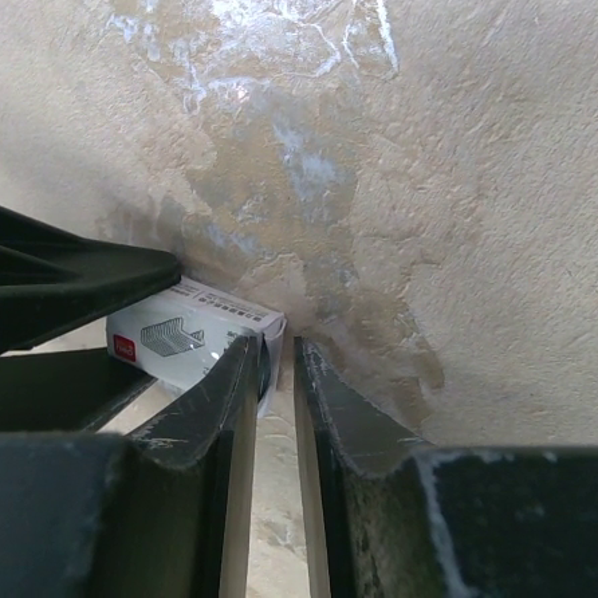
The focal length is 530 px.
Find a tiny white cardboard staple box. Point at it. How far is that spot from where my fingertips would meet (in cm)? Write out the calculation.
Where the fingertips would meet: pixel (276, 348), depth: about 14.9 cm
Tiny white cardboard staple box: pixel (173, 335), depth: about 15.9 cm
Forward = object depth - fingertip depth = 15.9 - 14.9 = 1.0 cm
Right of the fingertips: about -3.1 cm
Down from the fingertips: about -0.2 cm
Total distance = sqrt(forward^2 + right^2 + down^2) = sqrt(1.0^2 + (-3.1)^2 + (-0.2)^2) = 3.3 cm
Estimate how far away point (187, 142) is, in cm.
15.4
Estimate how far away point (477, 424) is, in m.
0.137
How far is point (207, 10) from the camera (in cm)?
13.7
